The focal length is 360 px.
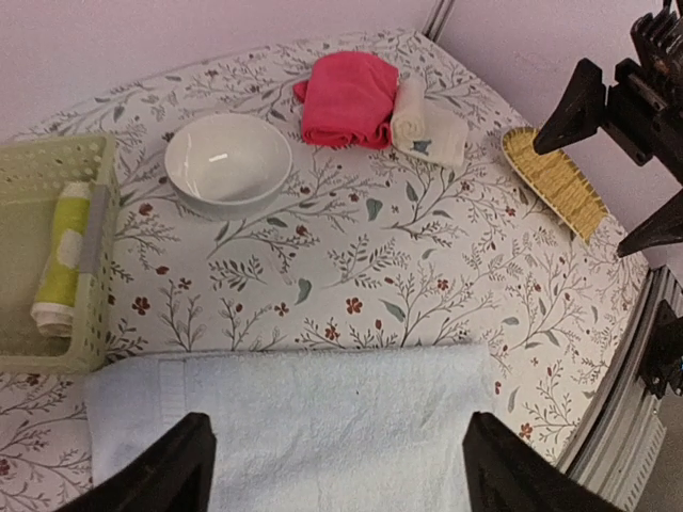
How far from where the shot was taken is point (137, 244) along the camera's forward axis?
0.316 m

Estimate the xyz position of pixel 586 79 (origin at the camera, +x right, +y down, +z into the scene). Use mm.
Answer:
(170, -118, 190)

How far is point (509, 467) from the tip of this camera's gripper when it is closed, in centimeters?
4.8

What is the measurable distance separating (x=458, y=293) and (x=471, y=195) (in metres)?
0.153

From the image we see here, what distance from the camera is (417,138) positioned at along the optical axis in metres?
0.440

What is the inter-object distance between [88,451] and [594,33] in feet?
2.986

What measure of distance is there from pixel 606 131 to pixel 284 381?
0.332 m

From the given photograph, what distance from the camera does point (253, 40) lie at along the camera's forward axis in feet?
1.652

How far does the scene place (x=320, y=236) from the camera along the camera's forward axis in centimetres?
37.1

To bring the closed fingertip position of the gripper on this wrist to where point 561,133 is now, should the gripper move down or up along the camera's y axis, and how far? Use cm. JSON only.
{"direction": "up", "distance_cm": 13.8}

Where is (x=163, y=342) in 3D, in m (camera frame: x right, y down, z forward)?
(-0.149, 0.079, 0.281)

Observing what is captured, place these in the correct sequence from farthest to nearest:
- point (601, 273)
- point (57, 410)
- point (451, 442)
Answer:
point (601, 273)
point (451, 442)
point (57, 410)

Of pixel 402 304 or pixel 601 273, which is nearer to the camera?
pixel 402 304

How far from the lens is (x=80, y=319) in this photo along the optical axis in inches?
7.75

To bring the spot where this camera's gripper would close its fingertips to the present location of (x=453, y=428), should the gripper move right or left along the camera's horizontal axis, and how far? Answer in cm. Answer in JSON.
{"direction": "right", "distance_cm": 10.6}

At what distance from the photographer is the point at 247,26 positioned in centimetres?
47.3

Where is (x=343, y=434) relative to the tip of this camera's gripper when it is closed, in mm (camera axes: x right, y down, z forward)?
(4, 99, 180)

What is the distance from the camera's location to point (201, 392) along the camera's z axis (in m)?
0.254

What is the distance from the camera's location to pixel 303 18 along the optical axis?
526mm

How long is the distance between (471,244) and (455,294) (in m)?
0.076

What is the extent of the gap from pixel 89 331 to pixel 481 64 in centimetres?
83.4

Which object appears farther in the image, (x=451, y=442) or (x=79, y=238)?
(x=451, y=442)

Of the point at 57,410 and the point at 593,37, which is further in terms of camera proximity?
the point at 593,37

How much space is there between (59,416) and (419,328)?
34.4 centimetres

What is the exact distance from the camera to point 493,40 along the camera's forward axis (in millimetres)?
639

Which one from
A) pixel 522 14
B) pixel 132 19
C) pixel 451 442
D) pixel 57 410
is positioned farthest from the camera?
pixel 522 14

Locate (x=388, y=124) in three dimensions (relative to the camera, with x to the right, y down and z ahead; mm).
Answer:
(66, -164, 447)
